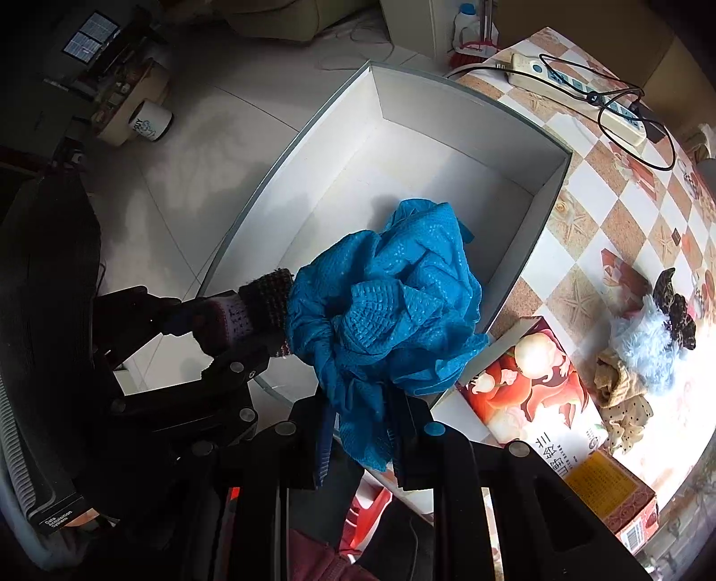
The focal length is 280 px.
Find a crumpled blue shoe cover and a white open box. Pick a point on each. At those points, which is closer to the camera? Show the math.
Crumpled blue shoe cover: at (394, 313), depth ~ 8.7 cm
White open box: at (465, 116), depth ~ 19.9 cm
Comparison: 8.7 < 19.9
Closer: crumpled blue shoe cover
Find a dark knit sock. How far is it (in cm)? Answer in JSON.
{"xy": [264, 304], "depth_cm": 15.7}
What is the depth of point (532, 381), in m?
0.179
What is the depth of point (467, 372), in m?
0.207
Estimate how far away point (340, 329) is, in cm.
9.2
